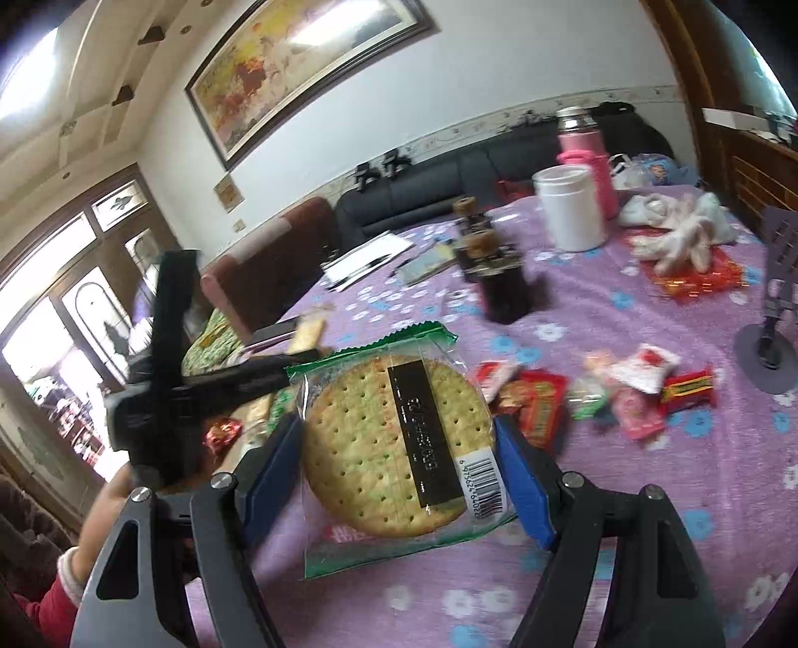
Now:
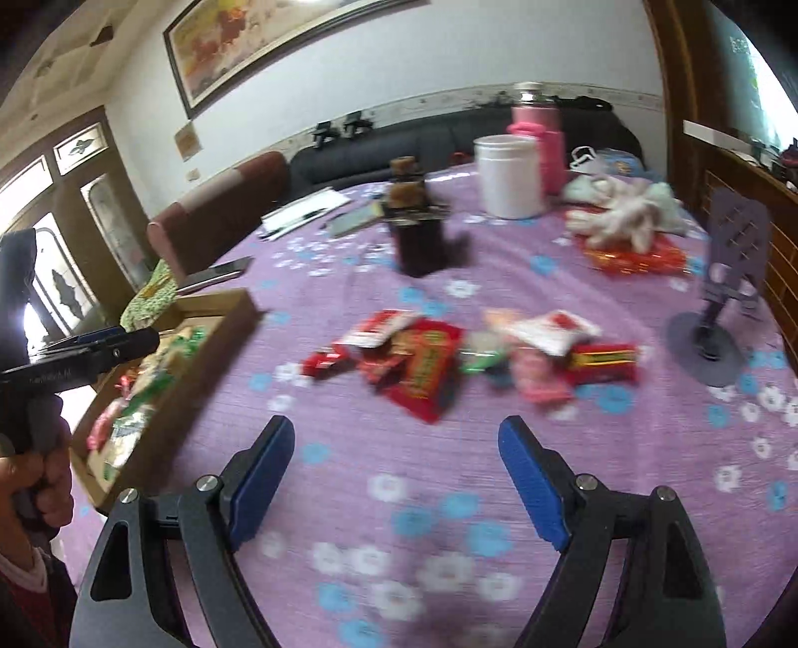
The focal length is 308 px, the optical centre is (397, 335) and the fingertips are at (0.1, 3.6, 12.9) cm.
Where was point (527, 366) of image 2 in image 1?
[627, 405]
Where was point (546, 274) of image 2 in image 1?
[626, 310]
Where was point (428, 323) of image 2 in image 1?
[530, 373]
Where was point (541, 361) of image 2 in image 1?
[637, 399]
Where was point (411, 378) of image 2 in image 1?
[531, 431]
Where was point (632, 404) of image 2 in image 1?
[712, 424]
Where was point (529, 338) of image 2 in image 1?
[627, 379]
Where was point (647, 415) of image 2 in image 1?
[726, 433]
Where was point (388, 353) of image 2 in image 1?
[499, 407]
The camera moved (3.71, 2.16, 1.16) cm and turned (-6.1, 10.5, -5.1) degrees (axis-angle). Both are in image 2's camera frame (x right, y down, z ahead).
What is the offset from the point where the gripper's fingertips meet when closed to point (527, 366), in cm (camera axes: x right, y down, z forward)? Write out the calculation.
Same point in image 1: (627, 405)
Lens distortion: too large to triangulate
Depth by eye ≈ 17.8 cm
Right of the camera ≈ 8.1 cm
Down from the camera ≈ 1.9 cm
Offset = (right, down, depth) − fingertips = (8.1, 1.9, 17.8) − (0.1, 3.6, 12.9) = (8.0, -1.7, 4.9) cm
Between the fingers? no
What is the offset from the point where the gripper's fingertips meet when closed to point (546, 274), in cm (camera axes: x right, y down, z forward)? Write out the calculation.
Same point in image 1: (626, 310)
Lens distortion: too large to triangulate
Depth by eye ≈ 24.6 cm
Right of the camera ≈ 13.3 cm
Down from the camera ≈ -5.4 cm
Offset = (right, down, depth) − fingertips = (13.3, -5.4, 24.6) − (0.1, 3.6, 12.9) = (13.2, -9.0, 11.7) cm
Between the fingers? no
